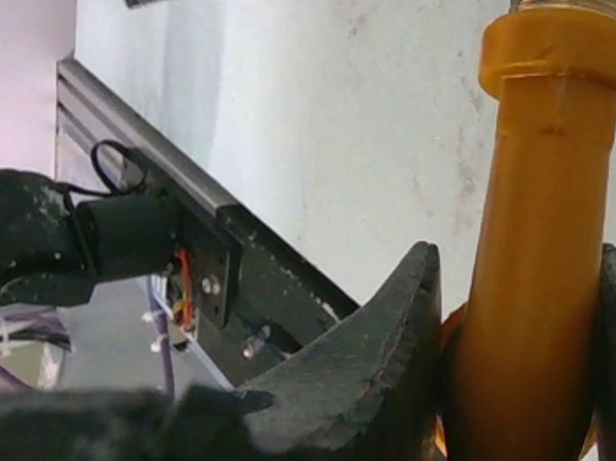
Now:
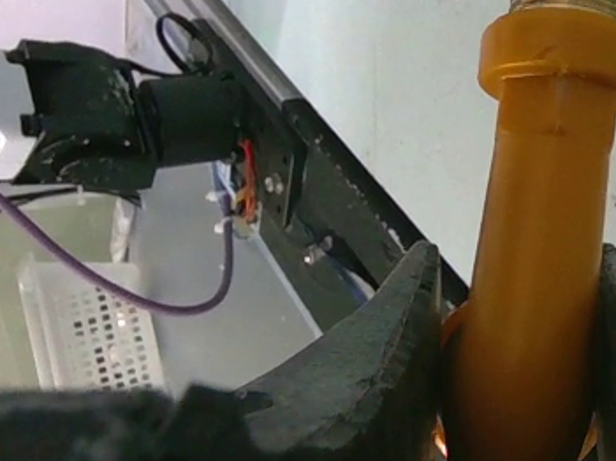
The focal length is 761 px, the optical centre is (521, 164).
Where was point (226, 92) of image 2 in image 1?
[161, 206]
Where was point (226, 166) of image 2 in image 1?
[162, 281]
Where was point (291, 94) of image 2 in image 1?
[224, 200]
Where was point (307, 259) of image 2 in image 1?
[246, 353]
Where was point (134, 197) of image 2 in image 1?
[63, 341]
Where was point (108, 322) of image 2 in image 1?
out of view
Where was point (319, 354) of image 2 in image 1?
on the gripper
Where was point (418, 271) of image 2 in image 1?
on the gripper
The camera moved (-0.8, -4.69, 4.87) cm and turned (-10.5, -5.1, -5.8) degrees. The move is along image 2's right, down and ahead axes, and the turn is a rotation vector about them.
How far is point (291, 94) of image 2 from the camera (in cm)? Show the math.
Match in image 1: (224, 200)
Lens distortion: small
Without the rotation = (224, 200) rotated by (10.5, 5.1, 5.8) degrees = (302, 35)
Shift in y = 35 − 94 = -59 px
Pixels from centre = 35 − 164 = -129 px
Depth = (focal length × move down − pixels from centre × move ahead) / shift = (761 × (-4.69) − (-129) × 4.87) / (-59) = (-3569.09 − (-628.23)) / (-59) = -2940.86 / (-59) = 49.8 cm
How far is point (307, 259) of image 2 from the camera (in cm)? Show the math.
Match in image 1: (246, 353)
Lens distortion: small
Without the rotation = (246, 353) rotated by (10.5, 5.1, 5.8) degrees = (316, 183)
Shift in y = 183 − 259 = -76 px
Pixels from centre = 183 − 164 = 19 px
Depth = (focal length × move down − pixels from centre × move ahead) / shift = (761 × (-4.69) − 19 × 4.87) / (-76) = (-3569.09 − 92.53) / (-76) = -3661.62 / (-76) = 48.2 cm
